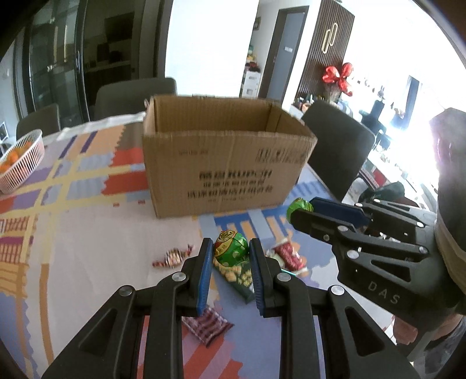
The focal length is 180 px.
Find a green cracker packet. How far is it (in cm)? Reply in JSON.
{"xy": [237, 275], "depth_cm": 21.4}
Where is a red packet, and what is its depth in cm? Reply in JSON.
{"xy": [288, 256], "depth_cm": 24.4}
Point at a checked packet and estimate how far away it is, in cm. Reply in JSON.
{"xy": [206, 321], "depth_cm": 17.6}
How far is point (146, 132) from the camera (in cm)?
17.4
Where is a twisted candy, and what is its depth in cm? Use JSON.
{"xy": [173, 257], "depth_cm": 21.9}
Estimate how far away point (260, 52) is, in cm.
268.6
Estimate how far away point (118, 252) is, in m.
0.218
